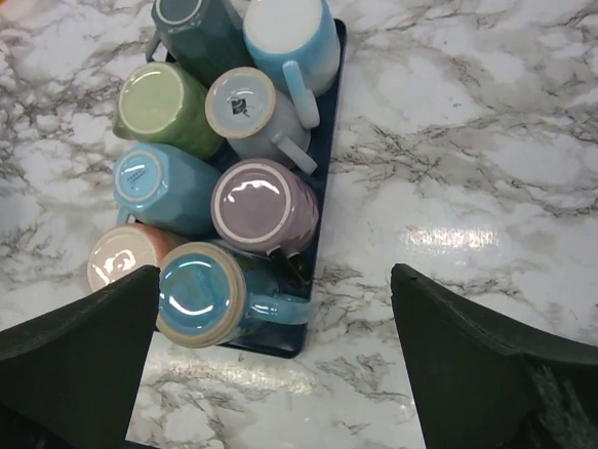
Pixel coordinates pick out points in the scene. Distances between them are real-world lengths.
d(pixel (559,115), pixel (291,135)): 10.0 in
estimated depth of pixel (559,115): 15.0 in
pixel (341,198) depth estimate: 16.5 in
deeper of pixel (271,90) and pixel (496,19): pixel (496,19)
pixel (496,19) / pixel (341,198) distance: 9.4 in
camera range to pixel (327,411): 15.7 in
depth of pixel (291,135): 15.3 in
